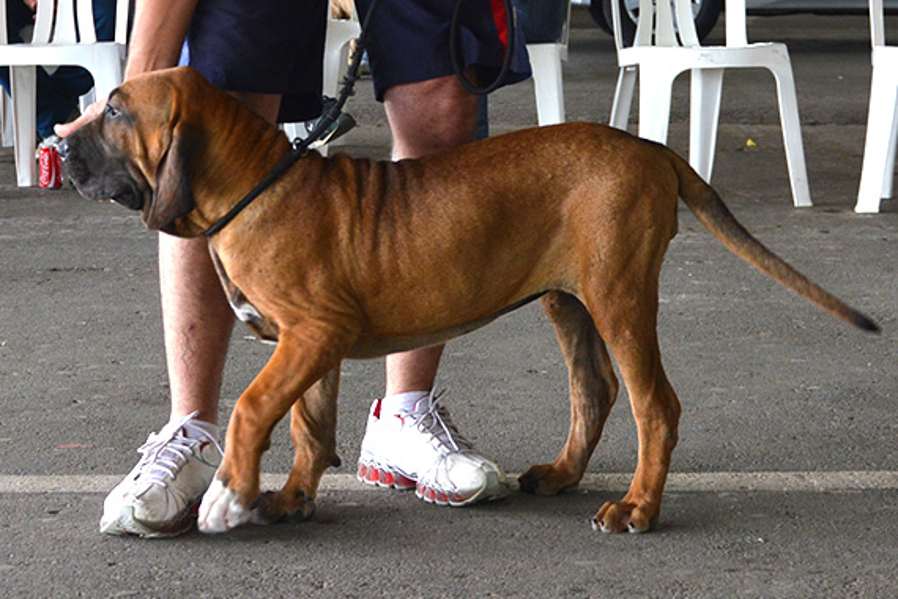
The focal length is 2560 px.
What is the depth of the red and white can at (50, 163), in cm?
1296.9
